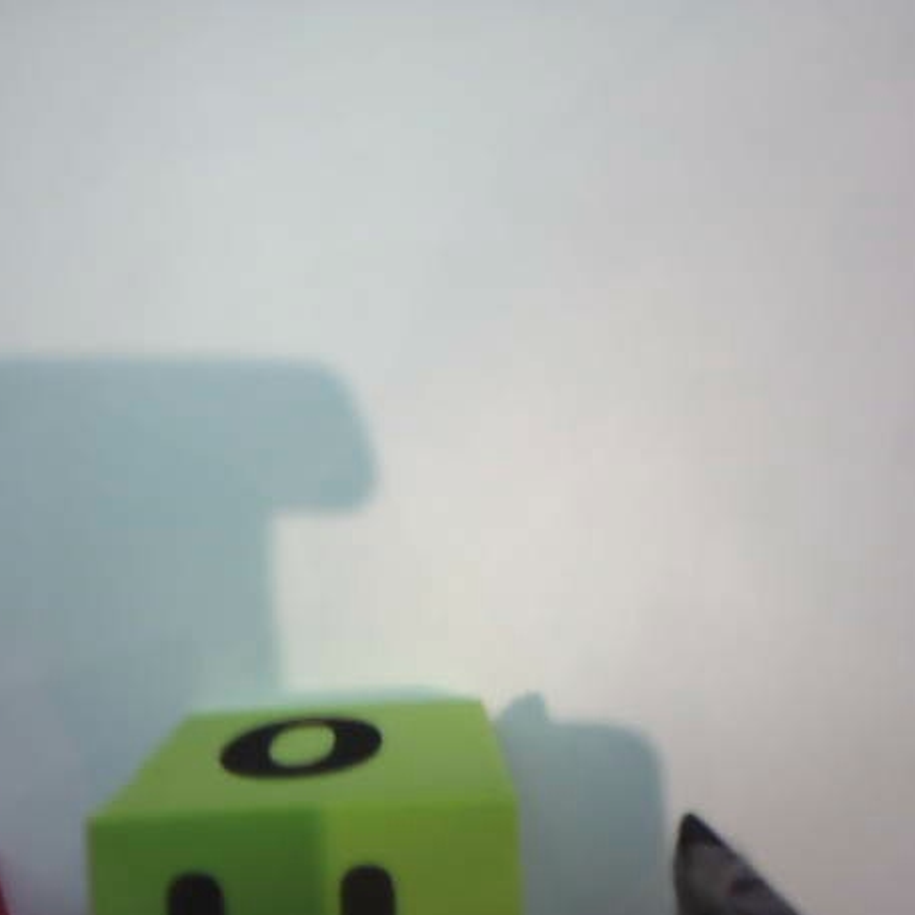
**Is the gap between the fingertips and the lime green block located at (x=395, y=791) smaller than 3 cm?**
Yes

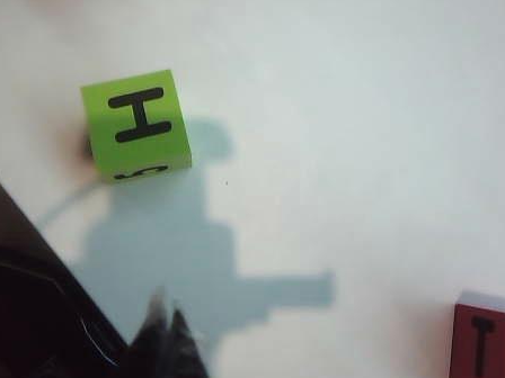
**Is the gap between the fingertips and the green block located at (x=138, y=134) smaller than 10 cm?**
No

